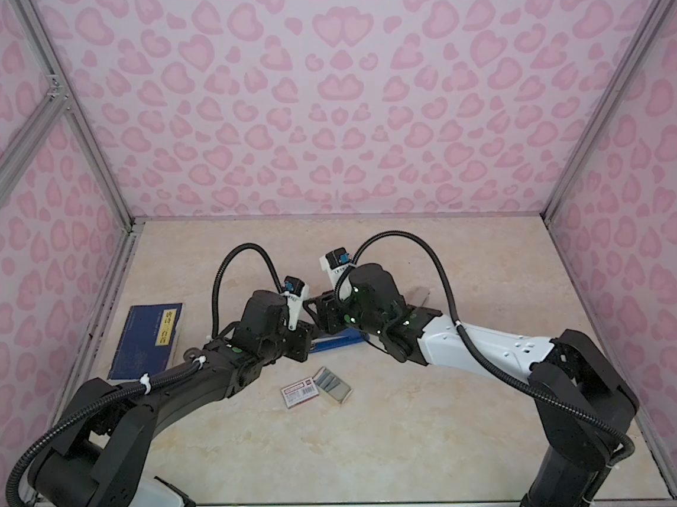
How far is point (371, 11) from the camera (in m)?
0.868
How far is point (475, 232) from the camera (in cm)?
120.9
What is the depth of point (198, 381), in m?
0.561
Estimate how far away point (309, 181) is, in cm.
117.3
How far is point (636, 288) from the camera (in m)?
0.967
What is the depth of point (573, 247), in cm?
118.6
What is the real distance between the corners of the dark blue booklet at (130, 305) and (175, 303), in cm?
10.6
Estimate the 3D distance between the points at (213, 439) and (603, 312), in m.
0.946
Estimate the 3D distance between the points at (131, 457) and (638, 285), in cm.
103.5
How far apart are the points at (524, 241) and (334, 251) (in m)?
0.680
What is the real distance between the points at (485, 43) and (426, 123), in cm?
20.6
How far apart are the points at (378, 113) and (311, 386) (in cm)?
63.1
